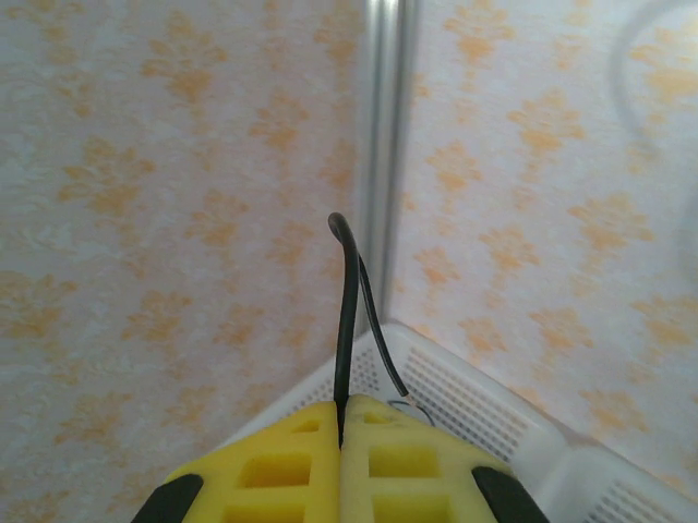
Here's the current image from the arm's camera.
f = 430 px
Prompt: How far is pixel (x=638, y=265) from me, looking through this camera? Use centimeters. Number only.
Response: 33.8

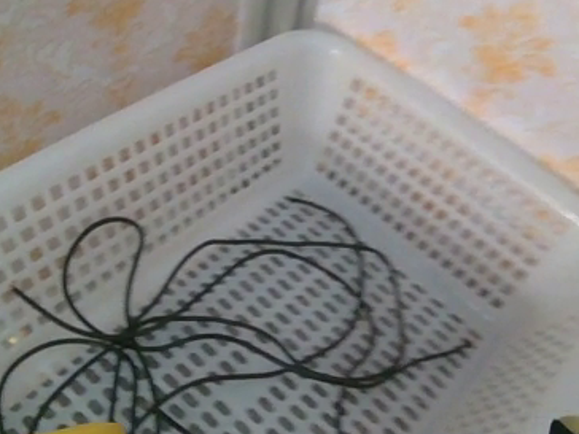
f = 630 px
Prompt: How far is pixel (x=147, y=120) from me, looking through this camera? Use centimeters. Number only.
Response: 34.3

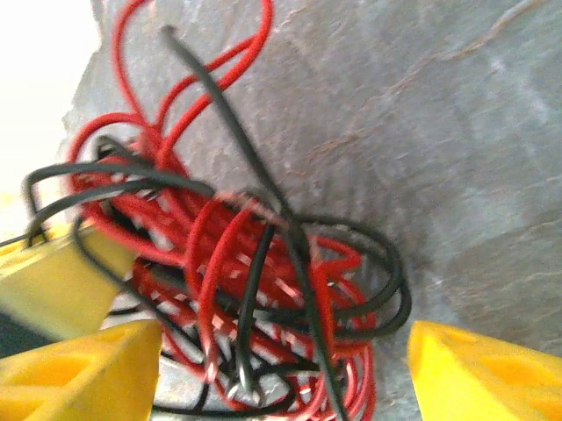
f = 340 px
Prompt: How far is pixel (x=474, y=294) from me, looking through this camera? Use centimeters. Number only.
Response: 9.5

